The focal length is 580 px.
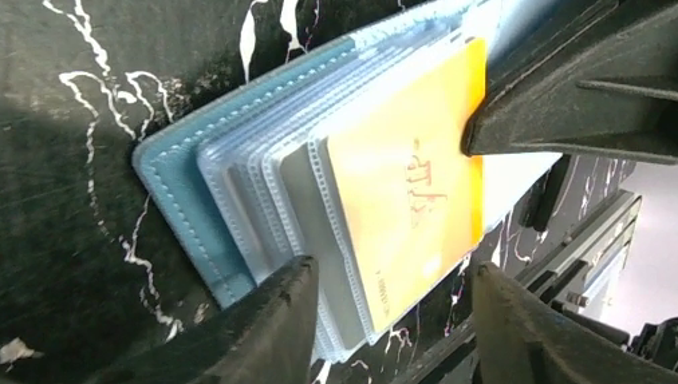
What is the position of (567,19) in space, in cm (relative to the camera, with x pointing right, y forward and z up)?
(6.6, 16.1, 5.0)

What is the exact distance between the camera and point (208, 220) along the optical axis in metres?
0.138

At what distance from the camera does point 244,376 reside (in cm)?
8.4

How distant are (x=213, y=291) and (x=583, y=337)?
96 mm

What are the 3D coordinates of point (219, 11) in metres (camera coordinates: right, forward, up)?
(-0.026, 0.134, 0.041)

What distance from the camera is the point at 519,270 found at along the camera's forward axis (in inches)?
14.25

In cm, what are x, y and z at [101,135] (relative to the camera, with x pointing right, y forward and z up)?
(-4.7, 12.1, 1.1)

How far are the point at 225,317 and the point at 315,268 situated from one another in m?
0.043

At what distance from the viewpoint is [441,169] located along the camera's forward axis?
0.167 meters

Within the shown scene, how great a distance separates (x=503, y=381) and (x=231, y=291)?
78 millimetres

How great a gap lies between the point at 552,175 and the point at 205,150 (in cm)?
28.1

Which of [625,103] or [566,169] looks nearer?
[625,103]

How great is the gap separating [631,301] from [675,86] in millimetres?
578

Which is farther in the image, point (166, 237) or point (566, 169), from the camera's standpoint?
point (566, 169)

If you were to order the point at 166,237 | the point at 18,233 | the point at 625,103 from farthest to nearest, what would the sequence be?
the point at 625,103 → the point at 166,237 → the point at 18,233

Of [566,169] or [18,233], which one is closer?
[18,233]

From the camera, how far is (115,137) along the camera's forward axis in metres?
0.124

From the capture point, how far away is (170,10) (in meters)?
0.125

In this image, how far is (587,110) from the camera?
170 mm

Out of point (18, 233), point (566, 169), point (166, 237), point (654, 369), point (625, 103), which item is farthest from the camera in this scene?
point (566, 169)

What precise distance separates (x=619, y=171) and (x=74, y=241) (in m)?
0.513

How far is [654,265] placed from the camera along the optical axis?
632 millimetres

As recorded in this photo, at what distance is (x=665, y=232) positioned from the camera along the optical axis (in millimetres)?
614
